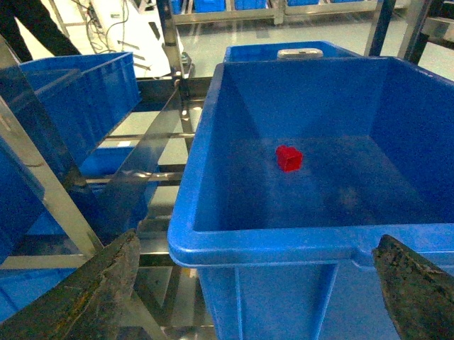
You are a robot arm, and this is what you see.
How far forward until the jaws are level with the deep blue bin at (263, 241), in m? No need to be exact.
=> The deep blue bin at (263, 241) lies ahead of the gripper tips, along the gripper axis, by 0.05 meters.
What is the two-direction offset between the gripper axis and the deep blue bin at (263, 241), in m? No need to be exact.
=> The in-plane displacement from the gripper axis to the deep blue bin at (263, 241) amounts to 0.01 meters right and 0.05 meters down.
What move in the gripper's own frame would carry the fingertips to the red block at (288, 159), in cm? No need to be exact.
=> The fingertips will meet the red block at (288, 159) after a gripper-frame move of 9 centimeters right, 16 centimeters down and 39 centimeters forward.
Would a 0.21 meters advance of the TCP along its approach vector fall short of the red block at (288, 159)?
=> Yes
